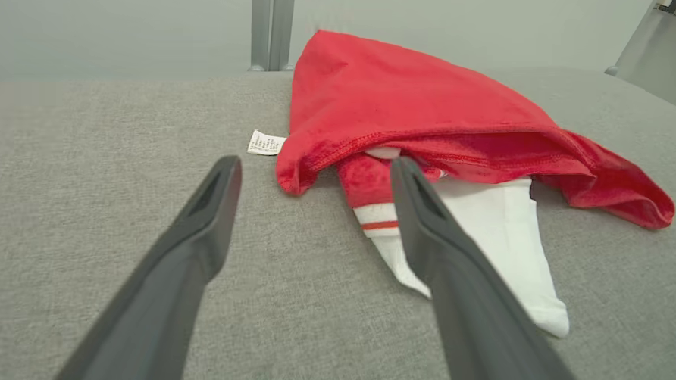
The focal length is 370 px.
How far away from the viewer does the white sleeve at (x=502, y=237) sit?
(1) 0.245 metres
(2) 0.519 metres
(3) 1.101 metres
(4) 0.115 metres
1
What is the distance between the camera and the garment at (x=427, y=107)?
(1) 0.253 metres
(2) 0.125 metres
1
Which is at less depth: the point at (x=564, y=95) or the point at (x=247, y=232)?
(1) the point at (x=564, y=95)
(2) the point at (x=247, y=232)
2
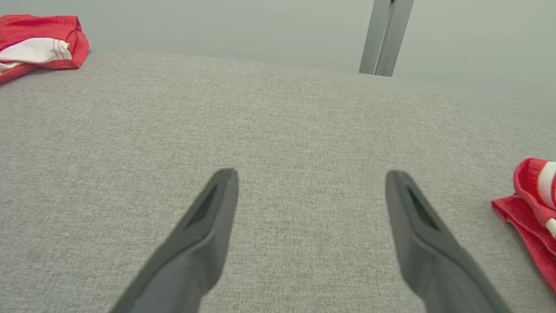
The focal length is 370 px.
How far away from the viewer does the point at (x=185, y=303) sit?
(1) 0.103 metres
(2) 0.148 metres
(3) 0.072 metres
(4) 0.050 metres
3
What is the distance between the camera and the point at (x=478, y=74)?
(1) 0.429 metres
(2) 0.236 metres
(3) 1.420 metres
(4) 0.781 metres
4
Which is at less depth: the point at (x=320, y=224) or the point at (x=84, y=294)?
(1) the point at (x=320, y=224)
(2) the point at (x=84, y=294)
2
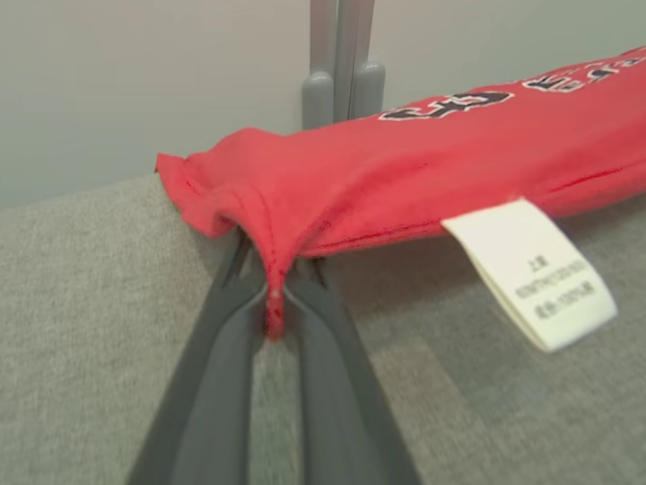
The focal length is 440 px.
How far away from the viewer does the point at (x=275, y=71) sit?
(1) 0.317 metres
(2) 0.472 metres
2
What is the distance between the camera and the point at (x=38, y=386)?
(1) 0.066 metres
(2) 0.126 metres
2
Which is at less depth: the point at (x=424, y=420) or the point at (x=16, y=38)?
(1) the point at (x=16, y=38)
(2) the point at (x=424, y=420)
2
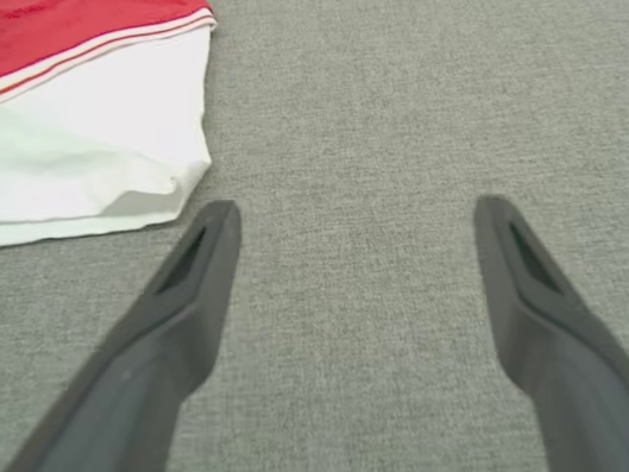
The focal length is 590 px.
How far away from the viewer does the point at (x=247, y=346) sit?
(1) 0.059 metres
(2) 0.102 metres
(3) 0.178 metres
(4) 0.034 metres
3
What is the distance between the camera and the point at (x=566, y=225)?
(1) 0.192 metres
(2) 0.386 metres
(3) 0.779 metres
1
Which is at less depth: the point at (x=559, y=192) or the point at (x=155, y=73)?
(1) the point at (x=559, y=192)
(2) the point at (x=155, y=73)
1
